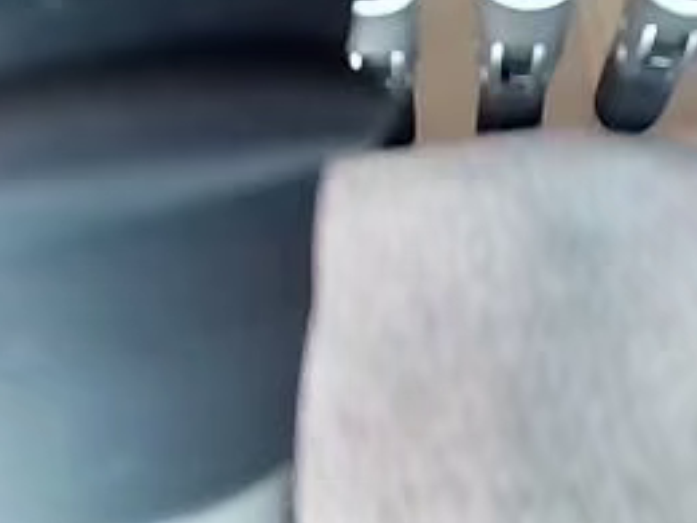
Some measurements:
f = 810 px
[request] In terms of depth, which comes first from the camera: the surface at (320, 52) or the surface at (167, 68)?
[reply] The surface at (167, 68).
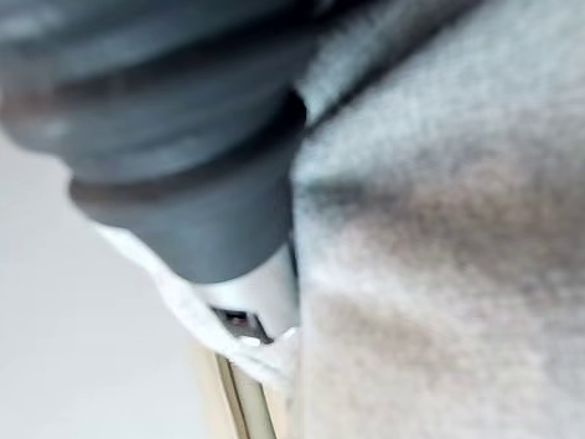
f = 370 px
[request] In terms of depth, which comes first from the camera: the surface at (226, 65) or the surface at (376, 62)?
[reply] The surface at (226, 65).
